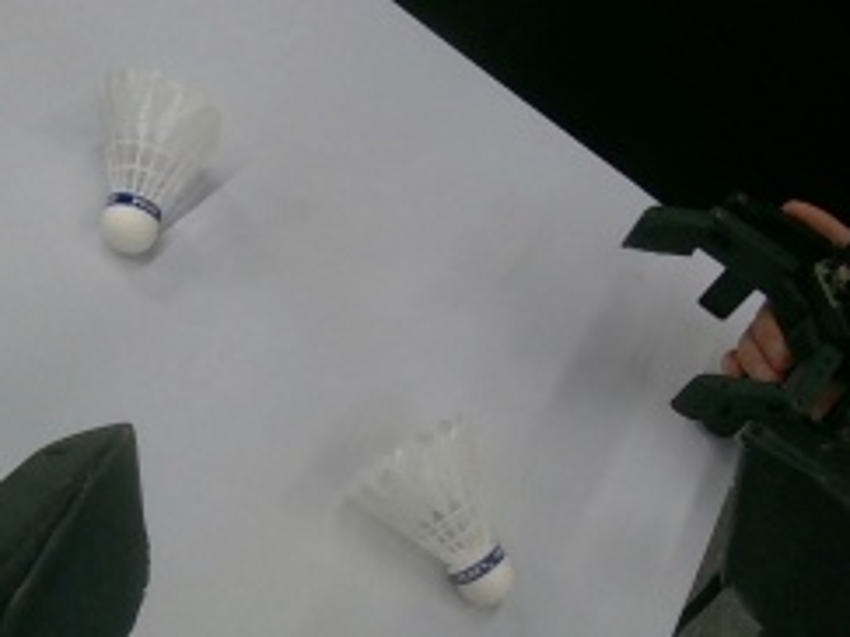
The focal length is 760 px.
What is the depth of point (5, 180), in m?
0.361
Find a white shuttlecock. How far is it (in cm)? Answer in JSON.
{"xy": [162, 120], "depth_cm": 35.4}
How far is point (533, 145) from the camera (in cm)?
52.1
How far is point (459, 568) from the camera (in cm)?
32.2
